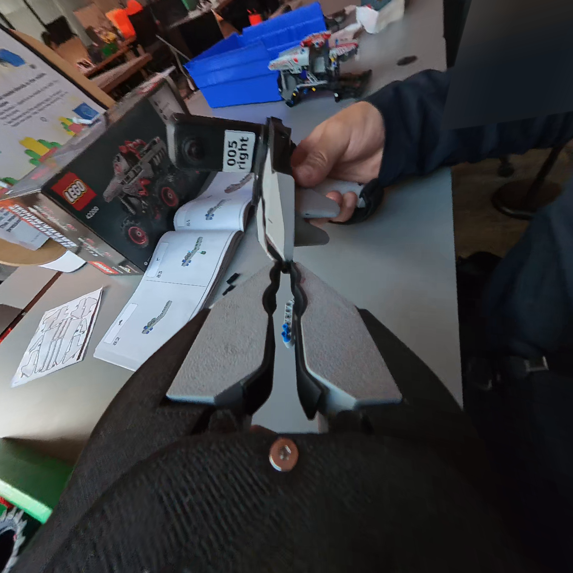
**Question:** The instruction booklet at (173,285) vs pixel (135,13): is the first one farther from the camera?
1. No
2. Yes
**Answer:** 1. No

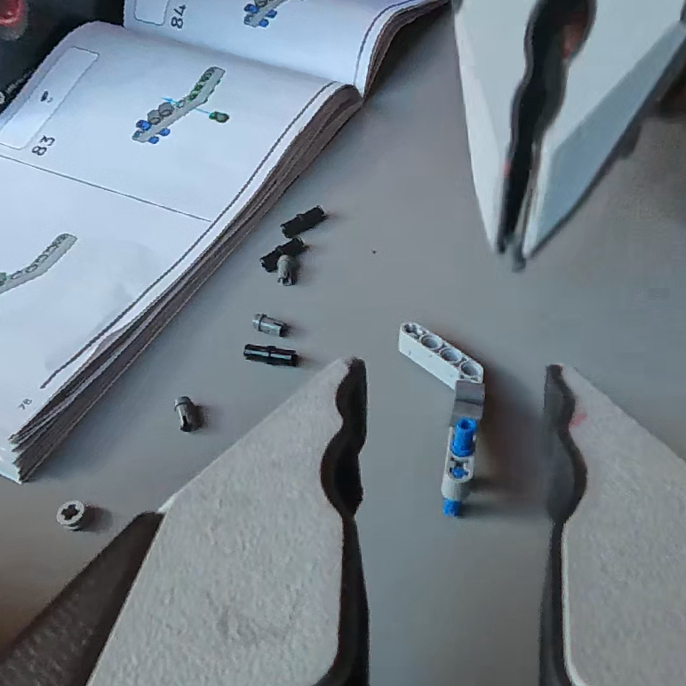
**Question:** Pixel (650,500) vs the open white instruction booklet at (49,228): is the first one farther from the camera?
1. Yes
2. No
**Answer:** 2. No

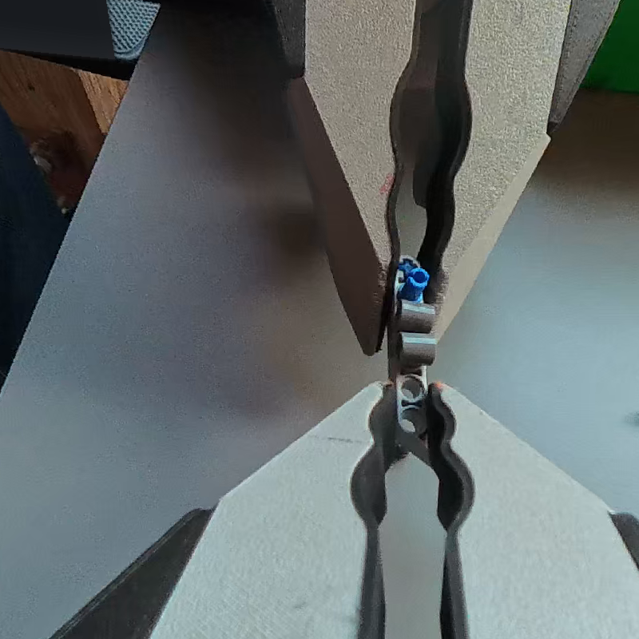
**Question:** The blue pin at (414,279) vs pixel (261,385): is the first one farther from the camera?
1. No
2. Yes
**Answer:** 1. No

